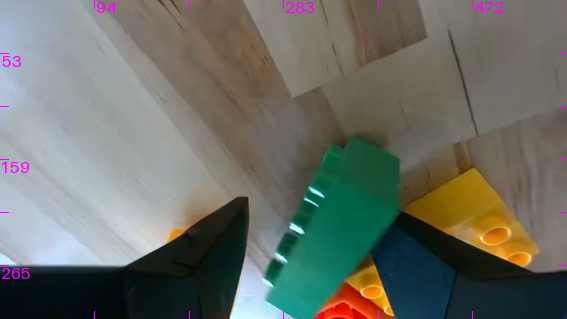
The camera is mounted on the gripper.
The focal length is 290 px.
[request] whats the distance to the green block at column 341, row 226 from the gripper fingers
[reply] 24 mm
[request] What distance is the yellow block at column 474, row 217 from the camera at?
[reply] 97 mm
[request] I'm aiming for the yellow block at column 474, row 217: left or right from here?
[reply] Right
